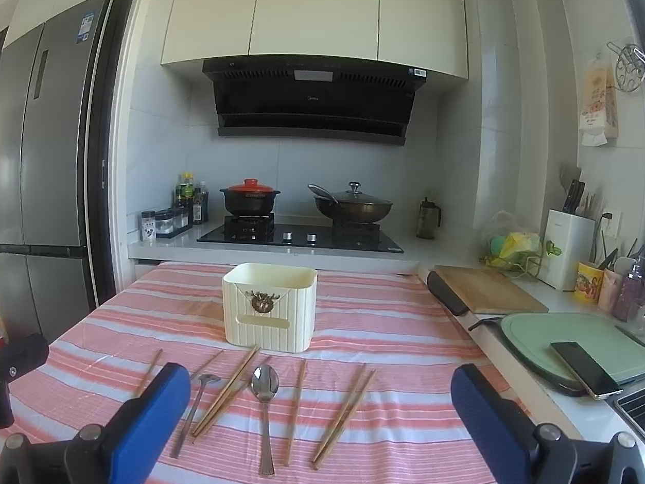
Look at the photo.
Prompt: What is the depth value of the cream utensil box at pixel (268, 304) (cm)?
Response: 53.2 cm

Prompt: What is the depth value of the wooden cutting board (cm)?
Response: 71.2 cm

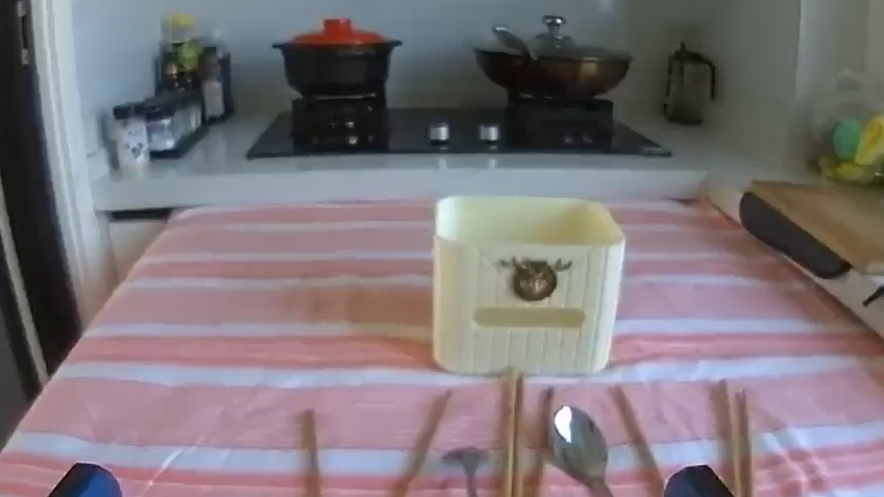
Prompt: What is the depth value of the wooden chopstick at pixel (421, 450) (cm)?
Response: 47.0 cm

Prompt: What is the depth value of the cream utensil box at pixel (525, 271) (cm)?
Response: 51.6 cm

